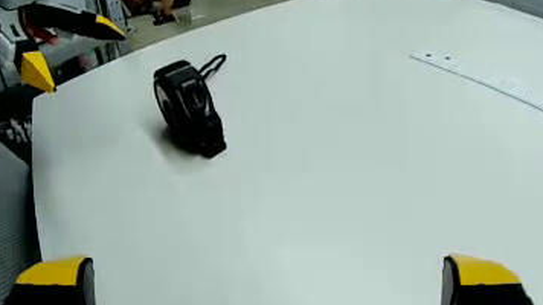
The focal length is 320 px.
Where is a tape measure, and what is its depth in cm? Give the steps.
Pixel: (188, 104)
Edge pixels: (188, 62), (190, 152)
Span in the image = sqrt((190 - 188)^2 + (152 - 62)^2) = 90 px
Real span: about 9.8 cm
Depth = focal length * real span / span in the image = 320 * 9.8 / 90 = 34.8 cm
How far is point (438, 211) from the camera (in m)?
0.241
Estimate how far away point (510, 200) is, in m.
0.232
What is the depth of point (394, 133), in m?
0.337
